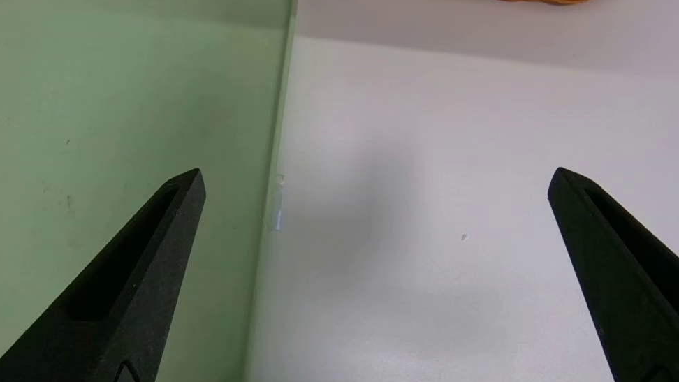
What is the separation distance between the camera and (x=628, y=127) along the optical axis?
263mm

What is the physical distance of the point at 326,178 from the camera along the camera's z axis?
0.249 meters

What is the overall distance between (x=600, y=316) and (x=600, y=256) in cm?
1.2

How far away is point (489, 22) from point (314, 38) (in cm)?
10.6

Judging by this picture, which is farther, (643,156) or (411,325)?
(643,156)

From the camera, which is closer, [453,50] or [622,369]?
[622,369]

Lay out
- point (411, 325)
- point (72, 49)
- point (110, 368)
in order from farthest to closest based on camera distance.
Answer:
point (72, 49)
point (411, 325)
point (110, 368)

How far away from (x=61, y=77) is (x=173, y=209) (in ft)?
0.689

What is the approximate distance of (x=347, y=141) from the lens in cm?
25.4

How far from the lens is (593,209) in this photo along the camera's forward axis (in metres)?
0.095

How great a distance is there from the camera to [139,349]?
7.8 centimetres

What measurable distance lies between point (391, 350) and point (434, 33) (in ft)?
0.598

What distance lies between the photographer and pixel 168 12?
265 millimetres

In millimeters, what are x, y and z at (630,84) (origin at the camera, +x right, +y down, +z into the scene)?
(172, -63, 269)

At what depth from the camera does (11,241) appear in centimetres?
23.3

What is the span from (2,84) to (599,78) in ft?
1.124

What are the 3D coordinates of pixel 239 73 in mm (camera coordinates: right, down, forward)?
(-57, -67, 259)

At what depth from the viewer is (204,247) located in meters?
0.237

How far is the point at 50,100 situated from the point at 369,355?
0.222m

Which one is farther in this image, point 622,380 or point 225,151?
point 225,151

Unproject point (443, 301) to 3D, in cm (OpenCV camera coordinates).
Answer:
(5.5, 5.8, 23.7)

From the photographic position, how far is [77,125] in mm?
248

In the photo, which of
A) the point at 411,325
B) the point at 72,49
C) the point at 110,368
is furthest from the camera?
the point at 72,49
